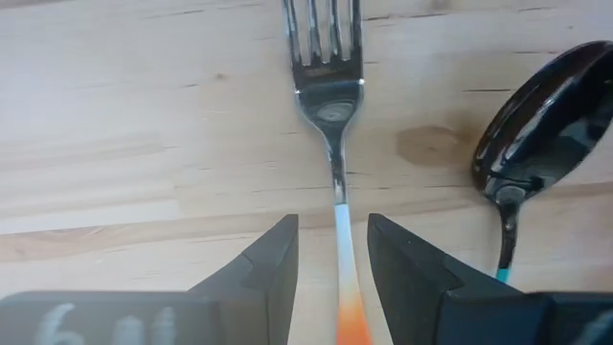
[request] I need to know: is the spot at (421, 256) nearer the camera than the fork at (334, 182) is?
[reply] yes
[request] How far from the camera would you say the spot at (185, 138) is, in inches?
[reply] 4.9 in
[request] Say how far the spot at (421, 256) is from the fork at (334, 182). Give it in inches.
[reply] 2.4 in
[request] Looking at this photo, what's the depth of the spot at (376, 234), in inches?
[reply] 3.7 in
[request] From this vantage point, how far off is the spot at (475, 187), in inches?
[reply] 5.1 in
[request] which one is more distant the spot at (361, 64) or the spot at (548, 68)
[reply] the spot at (361, 64)
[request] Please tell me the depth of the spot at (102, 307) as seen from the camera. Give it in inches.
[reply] 1.4 in
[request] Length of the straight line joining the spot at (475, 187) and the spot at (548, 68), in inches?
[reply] 2.1 in
